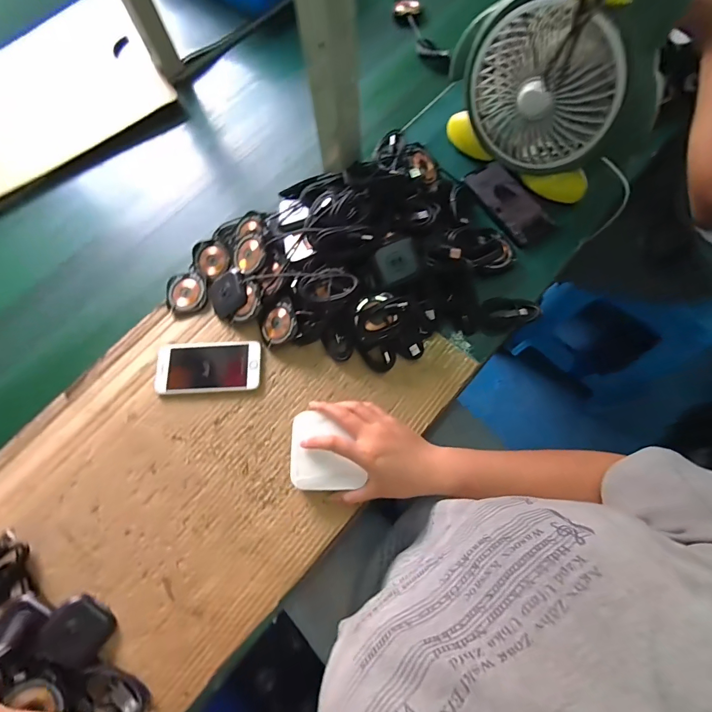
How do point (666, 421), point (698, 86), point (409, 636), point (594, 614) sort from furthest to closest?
point (666, 421)
point (698, 86)
point (409, 636)
point (594, 614)

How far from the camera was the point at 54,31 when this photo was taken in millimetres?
751

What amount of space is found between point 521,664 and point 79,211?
0.82 metres

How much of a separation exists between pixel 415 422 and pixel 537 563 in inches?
8.90

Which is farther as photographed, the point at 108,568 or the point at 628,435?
the point at 628,435

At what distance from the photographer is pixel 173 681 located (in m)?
0.40

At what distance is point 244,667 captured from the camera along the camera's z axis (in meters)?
0.93

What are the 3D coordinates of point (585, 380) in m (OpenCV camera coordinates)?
(0.677, 0.072, 1.115)

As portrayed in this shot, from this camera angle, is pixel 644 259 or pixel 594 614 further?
pixel 644 259

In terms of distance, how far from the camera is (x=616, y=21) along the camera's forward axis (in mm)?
391

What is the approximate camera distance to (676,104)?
613 mm

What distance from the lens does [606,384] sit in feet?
3.55

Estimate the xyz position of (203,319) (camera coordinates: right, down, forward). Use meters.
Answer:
(-0.213, -0.051, 0.529)

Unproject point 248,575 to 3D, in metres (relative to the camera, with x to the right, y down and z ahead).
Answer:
(-0.120, 0.247, 0.425)

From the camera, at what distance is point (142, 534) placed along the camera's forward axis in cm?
43.9

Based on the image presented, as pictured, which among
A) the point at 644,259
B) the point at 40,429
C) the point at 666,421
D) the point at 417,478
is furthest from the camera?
the point at 666,421

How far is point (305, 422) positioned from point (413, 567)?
0.634 ft

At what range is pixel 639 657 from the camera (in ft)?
0.64

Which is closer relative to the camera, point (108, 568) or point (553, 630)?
point (553, 630)

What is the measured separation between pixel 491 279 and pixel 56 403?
0.61m

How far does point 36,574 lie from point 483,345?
0.59 metres

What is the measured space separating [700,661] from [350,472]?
1.002 ft

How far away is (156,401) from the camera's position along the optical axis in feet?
1.60
